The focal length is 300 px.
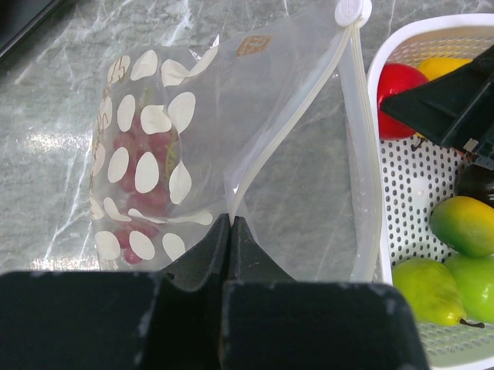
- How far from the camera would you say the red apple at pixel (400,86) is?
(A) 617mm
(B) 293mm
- B
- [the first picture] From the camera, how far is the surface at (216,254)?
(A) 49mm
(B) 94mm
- B
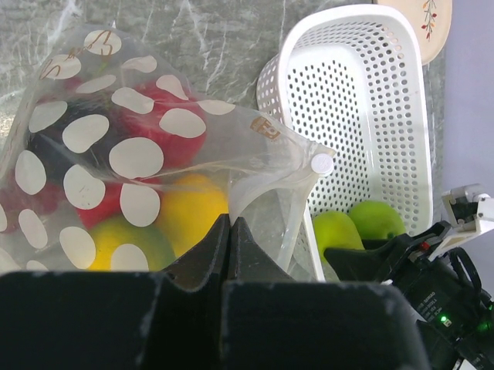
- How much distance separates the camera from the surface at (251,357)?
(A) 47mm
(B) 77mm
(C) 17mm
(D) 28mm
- D
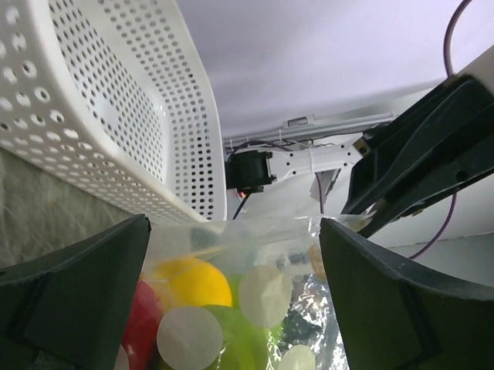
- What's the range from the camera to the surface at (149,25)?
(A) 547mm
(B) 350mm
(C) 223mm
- B
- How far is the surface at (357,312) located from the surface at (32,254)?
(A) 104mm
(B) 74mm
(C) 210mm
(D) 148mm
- C
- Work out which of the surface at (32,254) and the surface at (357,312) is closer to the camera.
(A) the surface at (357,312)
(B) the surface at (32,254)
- A
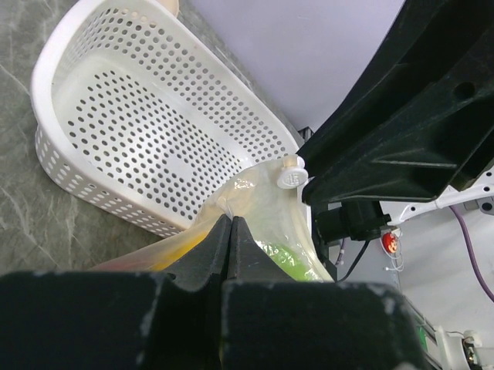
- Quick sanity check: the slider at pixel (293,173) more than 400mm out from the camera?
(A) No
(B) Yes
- A
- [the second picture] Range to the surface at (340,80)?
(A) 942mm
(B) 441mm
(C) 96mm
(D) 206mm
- B
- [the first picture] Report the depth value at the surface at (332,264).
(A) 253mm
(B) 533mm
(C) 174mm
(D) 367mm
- D
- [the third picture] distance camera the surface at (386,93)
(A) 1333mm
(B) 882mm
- B
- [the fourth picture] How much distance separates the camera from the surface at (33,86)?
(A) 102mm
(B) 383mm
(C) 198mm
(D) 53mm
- C
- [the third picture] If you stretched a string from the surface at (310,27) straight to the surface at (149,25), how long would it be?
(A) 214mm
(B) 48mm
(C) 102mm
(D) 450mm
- D
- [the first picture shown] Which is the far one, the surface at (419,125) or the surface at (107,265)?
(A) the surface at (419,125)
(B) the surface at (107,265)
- B
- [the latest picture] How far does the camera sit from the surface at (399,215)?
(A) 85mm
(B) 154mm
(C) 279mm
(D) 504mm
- D
